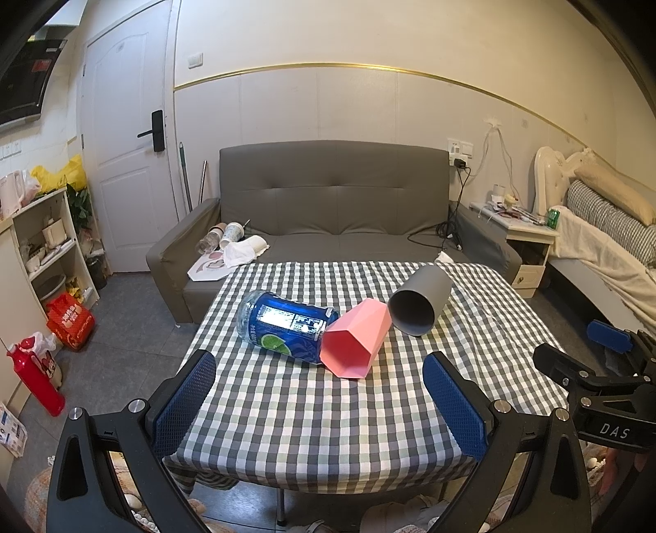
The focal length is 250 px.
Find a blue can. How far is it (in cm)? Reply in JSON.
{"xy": [283, 325], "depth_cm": 27.1}
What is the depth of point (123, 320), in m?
1.116
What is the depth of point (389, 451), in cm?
19.3
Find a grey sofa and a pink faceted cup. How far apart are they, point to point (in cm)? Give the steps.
Grey sofa: pixel (332, 213), depth ≈ 118.0 cm
Pink faceted cup: pixel (355, 343), depth ≈ 25.4 cm
Gap in the image plane ≈ 38.6 cm
Depth gap = 118.0 − 25.4 = 92.6 cm
Distance = √(gap in the image plane² + depth gap²) = √(38.6² + 92.6²) = 100.3 cm
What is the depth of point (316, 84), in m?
0.978
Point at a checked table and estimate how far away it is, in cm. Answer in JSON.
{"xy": [320, 427], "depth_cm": 22.1}
